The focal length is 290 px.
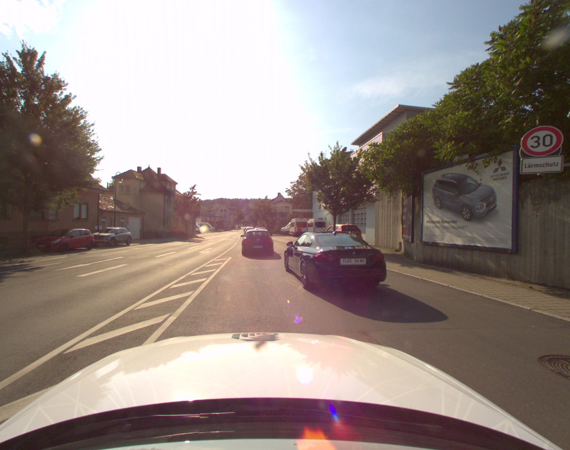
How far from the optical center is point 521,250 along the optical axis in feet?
26.3

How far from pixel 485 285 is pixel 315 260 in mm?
4437

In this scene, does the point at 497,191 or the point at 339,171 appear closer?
the point at 497,191

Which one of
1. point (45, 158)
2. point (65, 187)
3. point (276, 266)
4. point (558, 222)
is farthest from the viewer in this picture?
point (65, 187)

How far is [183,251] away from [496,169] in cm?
1576

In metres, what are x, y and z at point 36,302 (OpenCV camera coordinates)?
(-5.16, 1.60, 5.36)

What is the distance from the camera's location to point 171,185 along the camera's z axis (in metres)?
43.6

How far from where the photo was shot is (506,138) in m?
8.49

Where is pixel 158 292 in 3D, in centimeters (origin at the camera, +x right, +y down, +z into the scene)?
(-302, 157, 644)

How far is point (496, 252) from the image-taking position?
28.7 ft

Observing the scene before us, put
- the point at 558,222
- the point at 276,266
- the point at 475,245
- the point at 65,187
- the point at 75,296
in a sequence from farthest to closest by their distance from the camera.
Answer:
the point at 65,187 → the point at 276,266 → the point at 475,245 → the point at 558,222 → the point at 75,296

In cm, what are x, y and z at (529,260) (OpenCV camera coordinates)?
(592, 86, 783)

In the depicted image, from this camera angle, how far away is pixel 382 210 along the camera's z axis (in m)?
22.1

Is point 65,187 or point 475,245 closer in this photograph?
point 475,245

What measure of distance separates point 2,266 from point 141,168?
120 feet

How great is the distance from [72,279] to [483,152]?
1376 centimetres

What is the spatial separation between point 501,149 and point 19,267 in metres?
16.9

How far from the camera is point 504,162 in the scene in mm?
8494

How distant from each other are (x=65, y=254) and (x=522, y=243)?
21232 millimetres

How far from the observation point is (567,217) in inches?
275

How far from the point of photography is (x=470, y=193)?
954cm

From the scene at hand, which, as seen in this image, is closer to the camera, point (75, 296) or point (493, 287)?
point (75, 296)

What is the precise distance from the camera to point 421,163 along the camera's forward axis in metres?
13.7
